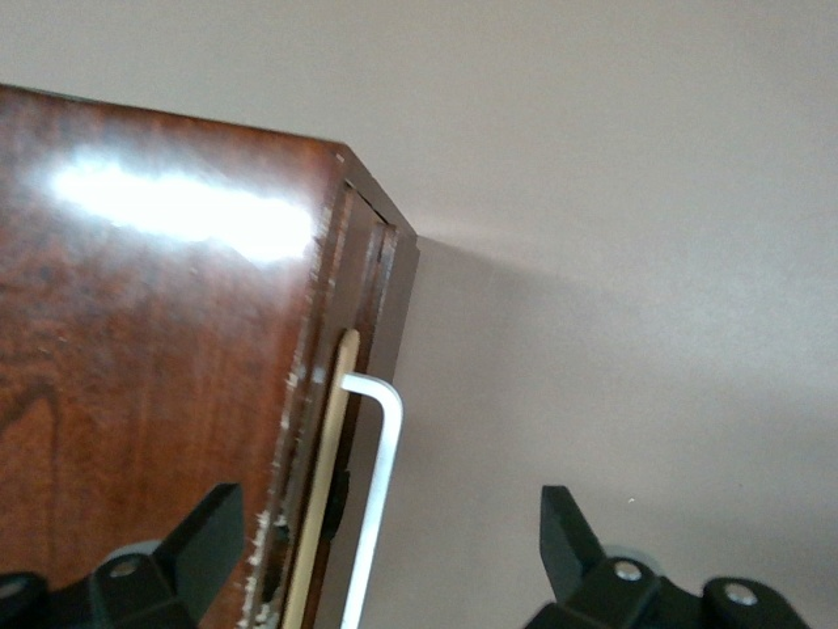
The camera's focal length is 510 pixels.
### How big is the sideways gap from the hand to the white handle, and which way?
[A] 2.0 centimetres to the left [B] 2.0 centimetres to the right
[A] 2.0 centimetres to the left

### Gripper frame: the white handle's up/down offset from the tool axis?
[A] 2.7 centimetres down [B] 2.7 centimetres up
[B] 2.7 centimetres up

### What's the approach distance from the fingertips to the white handle?
[A] 2.7 centimetres [B] 7.3 centimetres [C] 12.1 centimetres [D] 4.4 centimetres
[B] 7.3 centimetres

